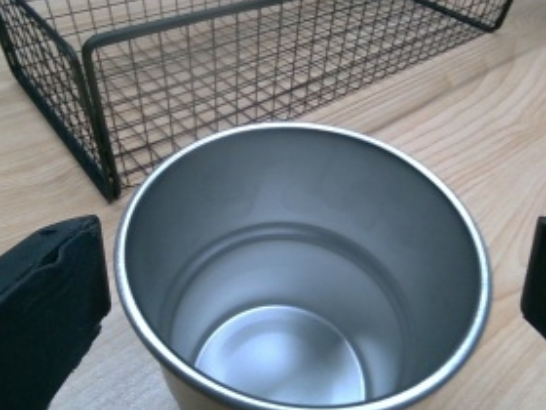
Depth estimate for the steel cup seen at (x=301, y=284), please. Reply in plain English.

In camera coordinates, the steel cup seen at (x=301, y=284) has a depth of 6.2 inches.

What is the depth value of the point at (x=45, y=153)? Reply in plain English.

The point at (x=45, y=153) has a depth from the camera of 9.0 inches.

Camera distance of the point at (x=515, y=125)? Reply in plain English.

Looking through the camera, the point at (x=515, y=125) is about 11.0 inches away.

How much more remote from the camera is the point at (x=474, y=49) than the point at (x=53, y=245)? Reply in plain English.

In this image, the point at (x=474, y=49) is behind the point at (x=53, y=245) by roughly 11.1 inches.

